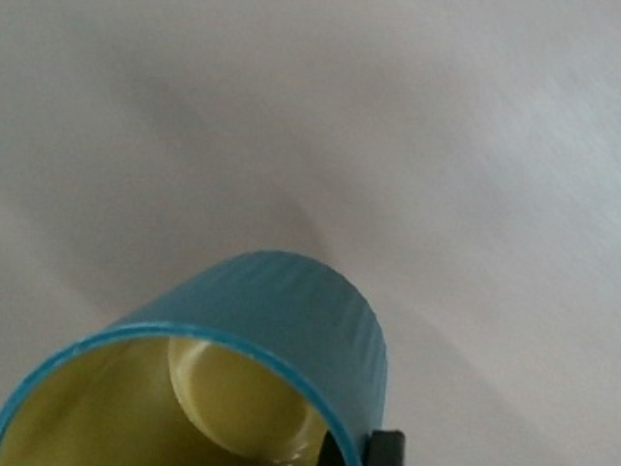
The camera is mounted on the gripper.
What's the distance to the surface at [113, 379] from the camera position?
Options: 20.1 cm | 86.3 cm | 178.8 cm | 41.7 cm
20.1 cm
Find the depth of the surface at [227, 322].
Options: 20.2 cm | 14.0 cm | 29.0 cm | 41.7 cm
14.0 cm
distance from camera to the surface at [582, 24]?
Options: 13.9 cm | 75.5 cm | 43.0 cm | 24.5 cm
24.5 cm
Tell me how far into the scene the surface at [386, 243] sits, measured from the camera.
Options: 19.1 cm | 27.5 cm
27.5 cm
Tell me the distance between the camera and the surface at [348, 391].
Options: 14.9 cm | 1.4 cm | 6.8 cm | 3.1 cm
14.9 cm
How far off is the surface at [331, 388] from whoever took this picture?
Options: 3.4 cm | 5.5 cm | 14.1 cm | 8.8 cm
14.1 cm
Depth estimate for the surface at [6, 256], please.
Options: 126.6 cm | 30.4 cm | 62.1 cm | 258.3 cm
30.4 cm
